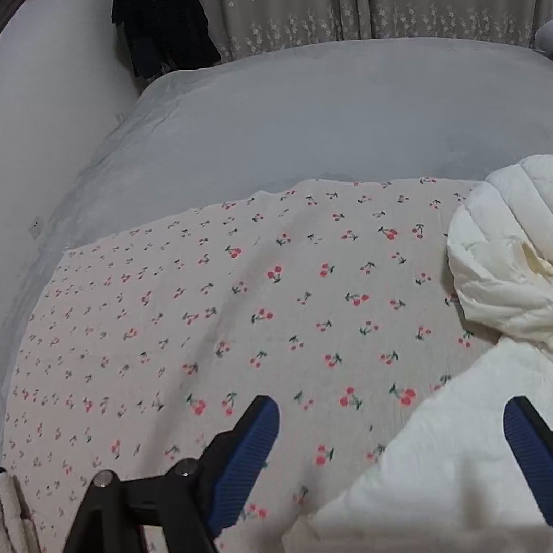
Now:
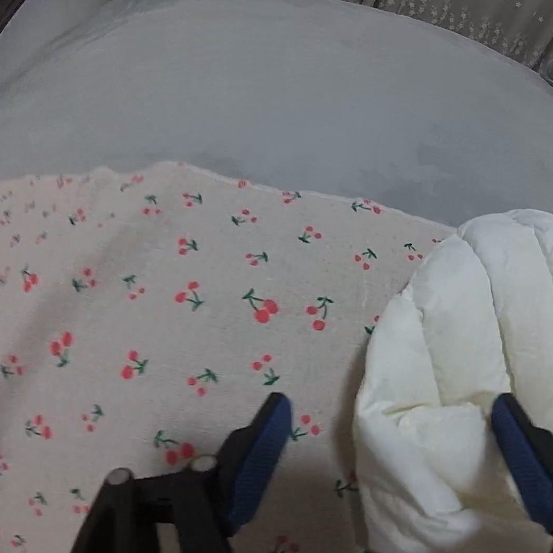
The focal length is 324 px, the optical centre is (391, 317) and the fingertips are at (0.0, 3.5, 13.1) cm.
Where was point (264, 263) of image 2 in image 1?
[383, 216]
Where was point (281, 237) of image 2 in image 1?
[388, 203]
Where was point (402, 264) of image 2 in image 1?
[455, 203]
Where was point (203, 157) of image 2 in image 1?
[326, 174]
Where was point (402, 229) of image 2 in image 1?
[451, 187]
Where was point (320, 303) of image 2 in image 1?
[418, 227]
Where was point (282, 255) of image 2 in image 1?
[391, 211]
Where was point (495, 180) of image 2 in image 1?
[505, 147]
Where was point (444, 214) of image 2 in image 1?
[473, 175]
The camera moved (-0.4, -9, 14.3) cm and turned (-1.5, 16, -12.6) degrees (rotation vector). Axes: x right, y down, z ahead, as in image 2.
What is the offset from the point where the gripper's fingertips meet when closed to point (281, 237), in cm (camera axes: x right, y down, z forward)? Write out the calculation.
Same point in image 1: (388, 203)
Lens distortion: too large to triangulate
Depth by eye ≈ 16.3 cm
Right of the camera ≈ -5.9 cm
Down from the camera ≈ -4.3 cm
From the fingertips = (right, down, depth) - fingertips = (-5.9, -4.3, 16.3) - (0.0, 3.5, 13.1) = (-5.9, -7.8, 3.2) cm
Between the fingers? no
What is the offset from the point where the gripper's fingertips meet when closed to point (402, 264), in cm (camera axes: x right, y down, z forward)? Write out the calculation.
Same point in image 1: (455, 203)
Lens distortion: too large to triangulate
Depth by eye ≈ 18.7 cm
Right of the camera = (x - centre x) × depth / focal length = (402 - 391) × 18.7 / 324 = 0.6 cm
Down from the camera = (y - centre y) × depth / focal length = (264 - 317) × 18.7 / 324 = -3.1 cm
From the fingertips = (right, down, depth) - fingertips = (0.6, -3.1, 18.7) - (0.0, 3.5, 13.1) = (0.6, -6.6, 5.6) cm
Between the fingers? no
